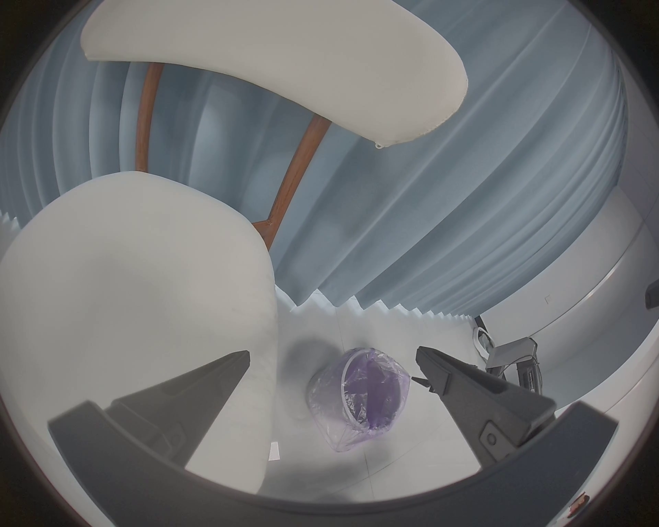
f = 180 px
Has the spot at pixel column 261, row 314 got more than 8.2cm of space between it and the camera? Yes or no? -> yes
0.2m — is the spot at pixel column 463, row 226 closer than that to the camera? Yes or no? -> no
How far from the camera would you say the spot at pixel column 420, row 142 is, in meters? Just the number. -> 0.284
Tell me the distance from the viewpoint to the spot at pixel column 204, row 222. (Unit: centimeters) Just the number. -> 20.7
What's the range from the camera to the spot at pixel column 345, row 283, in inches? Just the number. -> 27.1
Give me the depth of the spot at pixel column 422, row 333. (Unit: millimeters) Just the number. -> 1053
